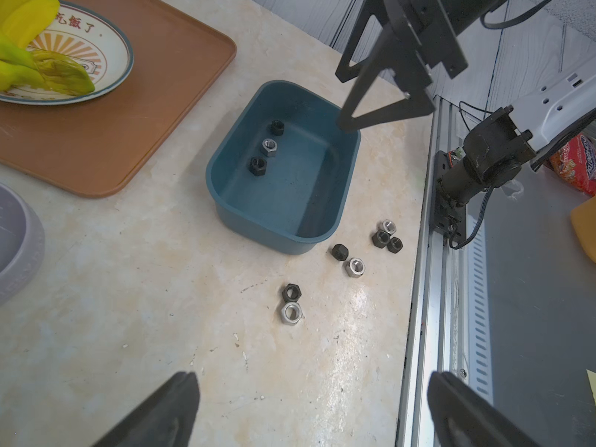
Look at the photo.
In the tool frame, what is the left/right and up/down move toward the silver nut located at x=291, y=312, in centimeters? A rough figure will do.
The alignment correction needed for the silver nut located at x=291, y=312 in the end effector's frame is 2 cm left and 12 cm down.
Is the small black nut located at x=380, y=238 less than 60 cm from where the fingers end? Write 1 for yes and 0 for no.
1
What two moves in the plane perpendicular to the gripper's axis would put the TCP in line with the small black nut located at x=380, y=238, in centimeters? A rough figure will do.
Move the gripper 12 cm right and 9 cm down.
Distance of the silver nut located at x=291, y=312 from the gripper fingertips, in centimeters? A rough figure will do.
Something like 21 cm.
